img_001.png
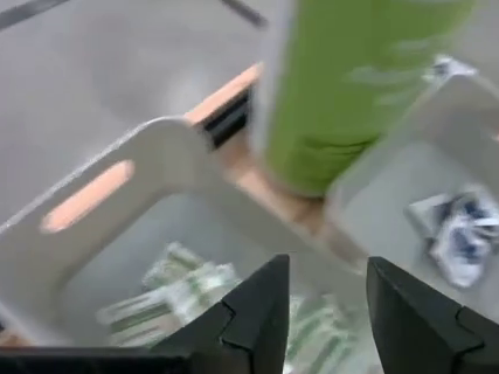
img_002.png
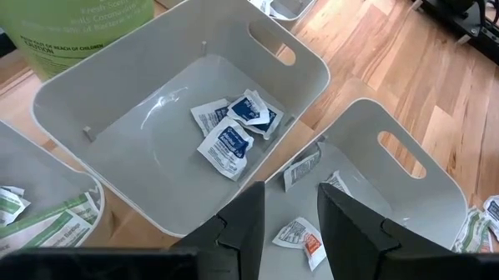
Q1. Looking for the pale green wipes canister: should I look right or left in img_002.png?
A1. left

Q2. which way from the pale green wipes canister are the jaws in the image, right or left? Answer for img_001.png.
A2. left

